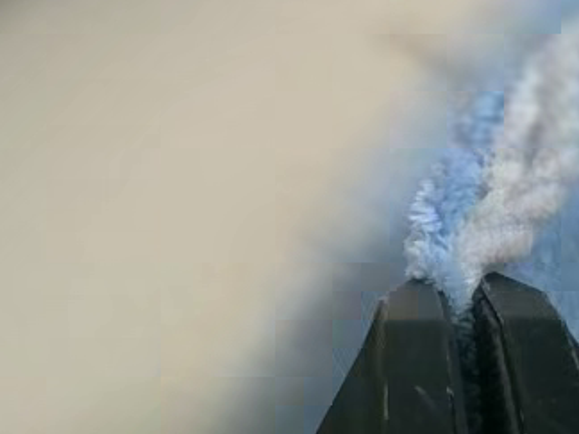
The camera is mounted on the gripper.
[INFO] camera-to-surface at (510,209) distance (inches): 4
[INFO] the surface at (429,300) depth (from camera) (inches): 3
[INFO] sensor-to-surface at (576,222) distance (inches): 4
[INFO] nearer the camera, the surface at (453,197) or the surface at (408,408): surface at (408,408)
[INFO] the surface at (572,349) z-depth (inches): 3
